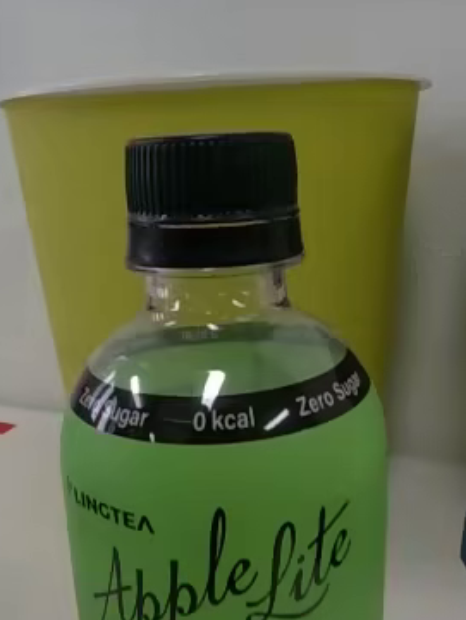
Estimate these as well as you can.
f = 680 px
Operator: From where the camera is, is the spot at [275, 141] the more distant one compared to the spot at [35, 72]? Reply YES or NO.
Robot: NO
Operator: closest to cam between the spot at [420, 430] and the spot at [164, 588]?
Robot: The spot at [164, 588]
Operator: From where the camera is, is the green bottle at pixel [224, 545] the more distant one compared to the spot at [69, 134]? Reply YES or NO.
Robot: NO
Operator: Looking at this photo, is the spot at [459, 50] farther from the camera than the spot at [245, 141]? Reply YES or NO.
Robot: YES
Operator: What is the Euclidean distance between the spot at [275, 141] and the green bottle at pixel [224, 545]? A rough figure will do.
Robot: 0.06 m
